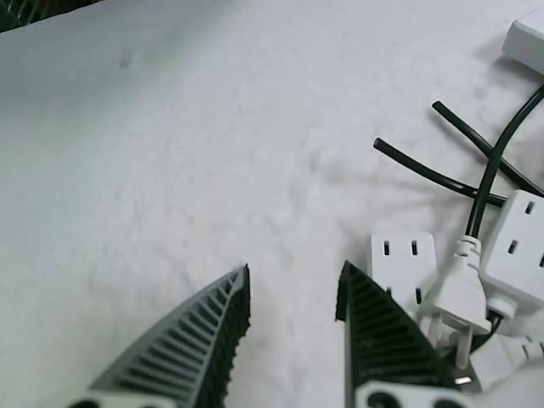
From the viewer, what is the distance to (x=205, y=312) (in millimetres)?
105

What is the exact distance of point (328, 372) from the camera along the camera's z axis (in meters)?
0.159

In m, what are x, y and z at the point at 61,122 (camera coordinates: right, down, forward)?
(-0.139, -0.053, 0.267)

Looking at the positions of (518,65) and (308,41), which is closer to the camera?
(518,65)

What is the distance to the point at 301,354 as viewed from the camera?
164 millimetres

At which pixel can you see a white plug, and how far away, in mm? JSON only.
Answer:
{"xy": [459, 293], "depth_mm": 138}

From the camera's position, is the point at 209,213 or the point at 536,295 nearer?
the point at 536,295

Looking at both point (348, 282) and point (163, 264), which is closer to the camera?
point (348, 282)

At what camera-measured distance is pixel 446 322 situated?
5.47 inches

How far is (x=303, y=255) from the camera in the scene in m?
0.183

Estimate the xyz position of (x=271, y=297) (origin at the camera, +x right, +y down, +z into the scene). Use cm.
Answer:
(0.4, 4.5, 17.7)

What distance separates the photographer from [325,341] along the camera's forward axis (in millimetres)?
164

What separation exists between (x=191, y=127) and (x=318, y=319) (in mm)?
135

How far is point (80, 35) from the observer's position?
12.44 inches

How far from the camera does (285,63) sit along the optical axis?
0.788 ft

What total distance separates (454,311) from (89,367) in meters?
0.160

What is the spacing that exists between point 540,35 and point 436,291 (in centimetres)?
14.8

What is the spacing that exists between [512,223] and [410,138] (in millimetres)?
66

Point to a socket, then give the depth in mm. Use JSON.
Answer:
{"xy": [401, 263], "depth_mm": 162}
